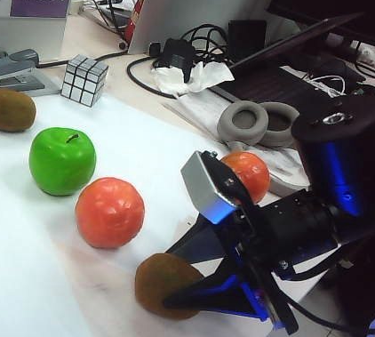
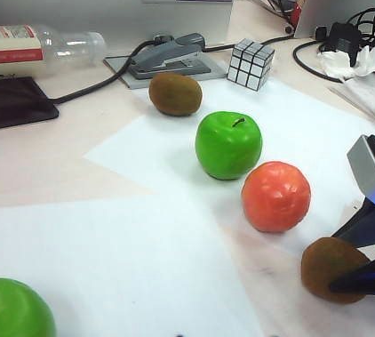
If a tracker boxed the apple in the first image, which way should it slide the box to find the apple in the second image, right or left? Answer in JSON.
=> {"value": "right"}
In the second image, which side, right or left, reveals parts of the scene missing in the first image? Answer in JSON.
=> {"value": "left"}
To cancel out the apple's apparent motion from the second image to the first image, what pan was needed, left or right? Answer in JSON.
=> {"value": "left"}
